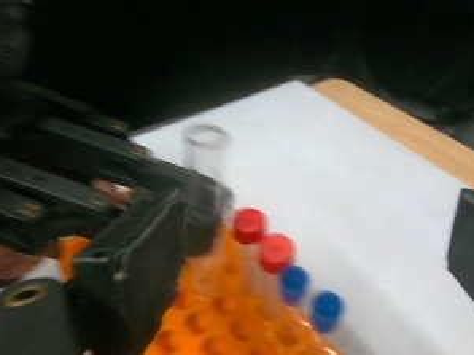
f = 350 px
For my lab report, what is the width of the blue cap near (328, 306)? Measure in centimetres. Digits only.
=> 1.4
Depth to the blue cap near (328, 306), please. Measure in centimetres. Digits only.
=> 17.0
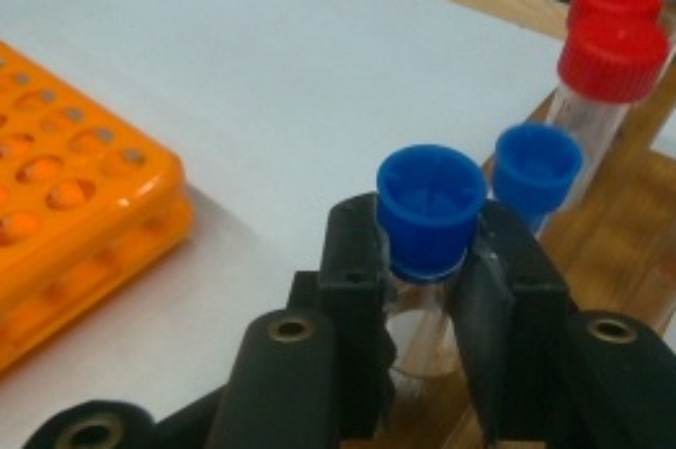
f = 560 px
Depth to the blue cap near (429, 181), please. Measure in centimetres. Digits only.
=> 8.7
